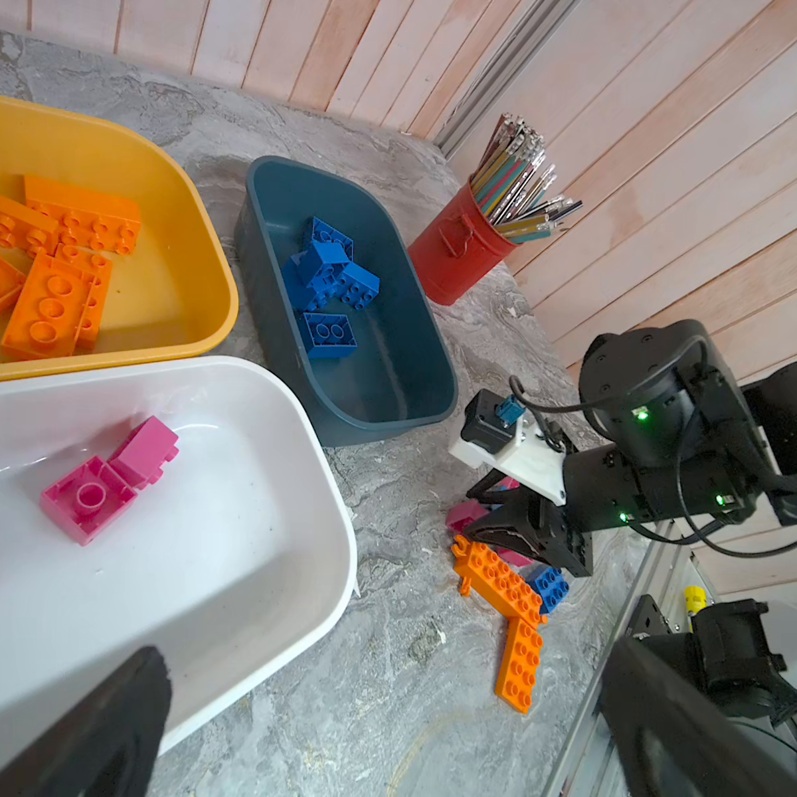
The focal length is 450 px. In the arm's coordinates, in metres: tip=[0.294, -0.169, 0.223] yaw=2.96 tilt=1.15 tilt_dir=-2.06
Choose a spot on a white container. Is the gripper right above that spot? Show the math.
White container: at (244, 552)
Where the gripper would land: (187, 702)
Error right in the picture ≈ 0.033 m
Error up in the picture ≈ 0.082 m
Picture right, in the arm's axes = (cos(yaw), sin(yaw)) = (cos(2.96), sin(2.96)) = (-0.984, 0.181)
Picture up, in the arm's axes = (-sin(yaw), cos(yaw)) = (-0.181, -0.984)
Move = error right × picture right + error up × picture up = 0.033 × (-0.984, 0.181) + 0.082 × (-0.181, -0.984) = (-0.047, -0.075) m
Target = tip + move = (0.294, -0.169) + (-0.047, -0.075) = (0.247, -0.244) m
Length of the move = √((-0.047)² + (-0.075)²) = 0.089 m
Lined up (within 0.02 m)? 0.089 ≥ 0.02, so no
